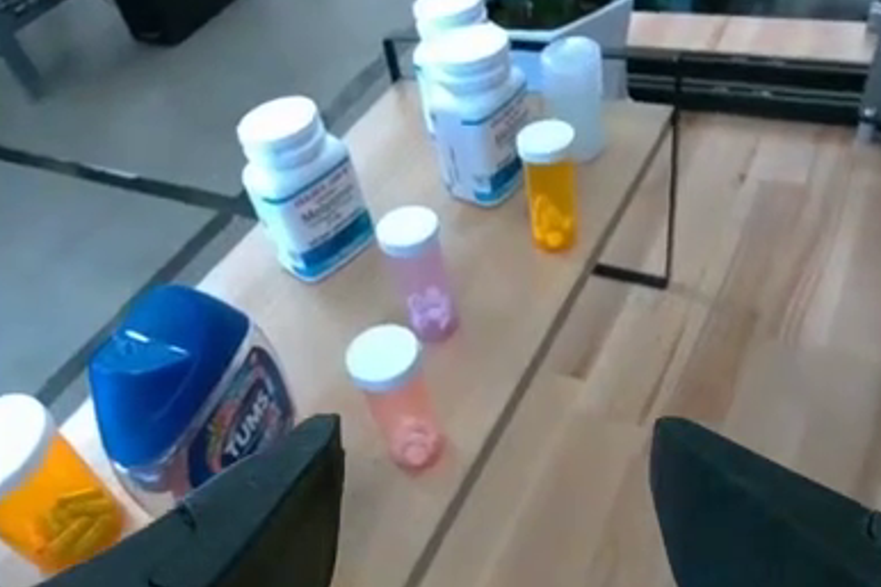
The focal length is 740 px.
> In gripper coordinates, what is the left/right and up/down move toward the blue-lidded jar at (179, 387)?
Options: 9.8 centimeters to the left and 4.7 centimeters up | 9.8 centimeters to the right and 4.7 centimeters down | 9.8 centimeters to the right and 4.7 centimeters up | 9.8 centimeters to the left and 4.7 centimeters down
9.8 centimeters to the left and 4.7 centimeters down
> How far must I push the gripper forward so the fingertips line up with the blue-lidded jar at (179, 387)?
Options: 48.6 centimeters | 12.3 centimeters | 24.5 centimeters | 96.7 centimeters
12.3 centimeters
